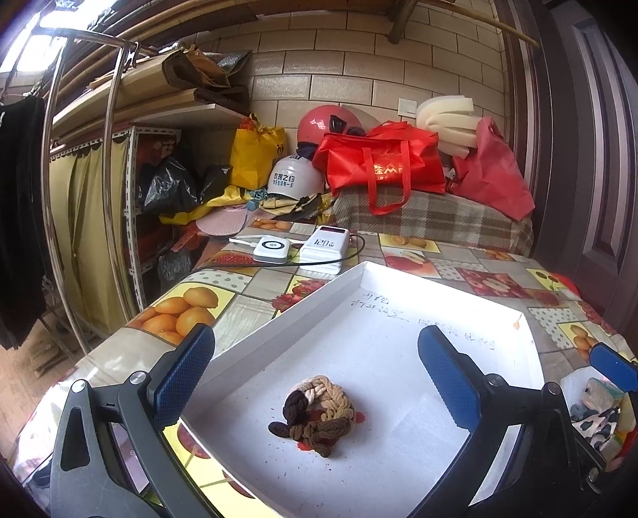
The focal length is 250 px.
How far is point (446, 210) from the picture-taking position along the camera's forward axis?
26.76 inches

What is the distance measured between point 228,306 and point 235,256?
0.154 metres

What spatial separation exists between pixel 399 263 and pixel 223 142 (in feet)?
3.090

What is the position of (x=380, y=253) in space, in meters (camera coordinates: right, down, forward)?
(0.136, -0.017, 0.507)

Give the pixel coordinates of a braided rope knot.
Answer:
(319, 414)

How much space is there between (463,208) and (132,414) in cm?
83.3

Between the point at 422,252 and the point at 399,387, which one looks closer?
the point at 399,387

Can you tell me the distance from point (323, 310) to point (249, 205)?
23.25 inches

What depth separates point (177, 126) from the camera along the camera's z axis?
0.807m

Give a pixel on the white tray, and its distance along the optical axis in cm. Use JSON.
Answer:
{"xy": [255, 351], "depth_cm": 18.8}

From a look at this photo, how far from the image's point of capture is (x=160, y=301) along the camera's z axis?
266 millimetres

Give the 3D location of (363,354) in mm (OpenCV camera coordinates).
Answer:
(47, 91, 226)

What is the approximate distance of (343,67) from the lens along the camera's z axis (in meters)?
0.834

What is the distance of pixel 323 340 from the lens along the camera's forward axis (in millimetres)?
243

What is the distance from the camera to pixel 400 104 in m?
0.864

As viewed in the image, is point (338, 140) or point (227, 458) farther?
point (338, 140)

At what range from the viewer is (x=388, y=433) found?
0.143m

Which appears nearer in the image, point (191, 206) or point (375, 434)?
point (375, 434)

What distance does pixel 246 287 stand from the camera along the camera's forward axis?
32.5cm
